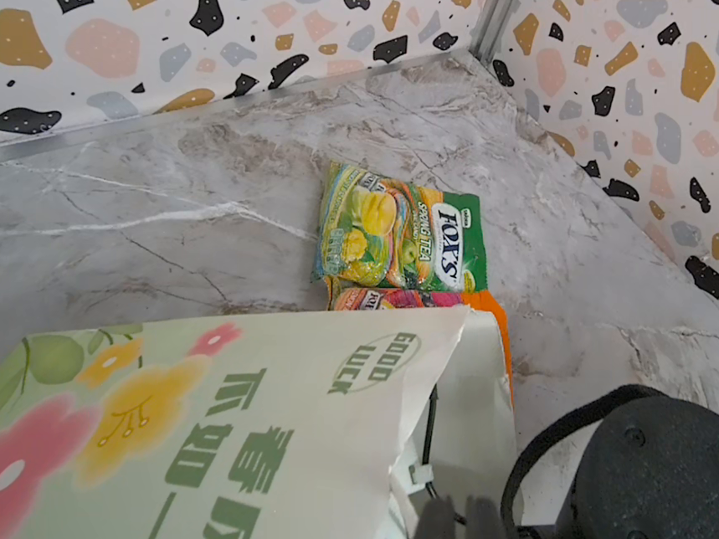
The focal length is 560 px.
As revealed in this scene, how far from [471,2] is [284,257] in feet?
1.49

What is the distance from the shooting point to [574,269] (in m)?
0.57

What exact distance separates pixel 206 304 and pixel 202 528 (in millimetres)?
313

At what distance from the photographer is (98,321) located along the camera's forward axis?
0.45 m

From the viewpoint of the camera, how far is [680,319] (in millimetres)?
567

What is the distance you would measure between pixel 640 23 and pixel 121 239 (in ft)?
1.92

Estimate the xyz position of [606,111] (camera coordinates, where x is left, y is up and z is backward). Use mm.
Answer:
(-326, 193, -680)

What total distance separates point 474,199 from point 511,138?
0.14 metres

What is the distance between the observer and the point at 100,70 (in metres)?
0.53

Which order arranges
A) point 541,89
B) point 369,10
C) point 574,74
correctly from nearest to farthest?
point 369,10 < point 574,74 < point 541,89

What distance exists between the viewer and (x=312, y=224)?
21.13 inches

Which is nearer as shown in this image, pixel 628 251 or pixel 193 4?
pixel 193 4

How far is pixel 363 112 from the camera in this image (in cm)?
63.8

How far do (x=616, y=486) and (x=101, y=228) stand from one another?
1.456 ft

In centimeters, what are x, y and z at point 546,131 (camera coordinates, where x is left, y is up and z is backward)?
(-24.7, 16.8, -69.4)

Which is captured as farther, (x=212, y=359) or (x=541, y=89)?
(x=541, y=89)

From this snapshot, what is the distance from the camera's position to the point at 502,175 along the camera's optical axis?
2.072 ft

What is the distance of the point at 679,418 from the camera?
154mm

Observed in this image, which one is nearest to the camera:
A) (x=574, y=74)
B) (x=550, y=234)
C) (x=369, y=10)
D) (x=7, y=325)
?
(x=7, y=325)

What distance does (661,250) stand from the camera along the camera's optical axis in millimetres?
619

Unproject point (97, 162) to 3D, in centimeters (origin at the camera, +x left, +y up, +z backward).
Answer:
(21.5, 8.8, -52.3)

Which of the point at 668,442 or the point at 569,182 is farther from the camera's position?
the point at 569,182

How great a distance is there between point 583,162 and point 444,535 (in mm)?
735
